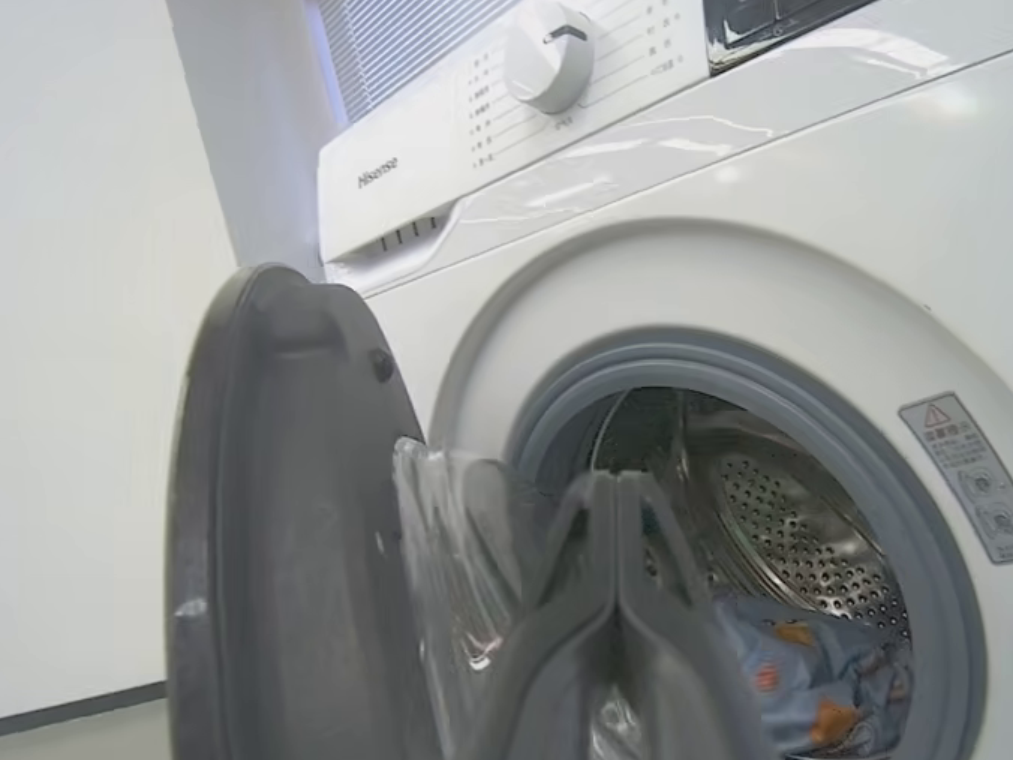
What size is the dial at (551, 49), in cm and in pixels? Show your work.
Actual span ≈ 5.5 cm
Endpoints: (525, 102), (571, 9)
Apparent span = √((571 - 525)² + (102 - 9)²) = 104 px
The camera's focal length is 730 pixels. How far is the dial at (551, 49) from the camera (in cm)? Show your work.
Distance = focal length · actual span / apparent span = 730 · 5.5 / 104 = 38.6 cm
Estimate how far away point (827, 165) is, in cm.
31.1
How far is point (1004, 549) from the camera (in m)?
0.309
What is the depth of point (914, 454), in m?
0.326
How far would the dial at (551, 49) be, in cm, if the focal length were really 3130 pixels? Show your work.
Distance = focal length · actual span / apparent span = 3130 · 5.5 / 104 = 165.5 cm
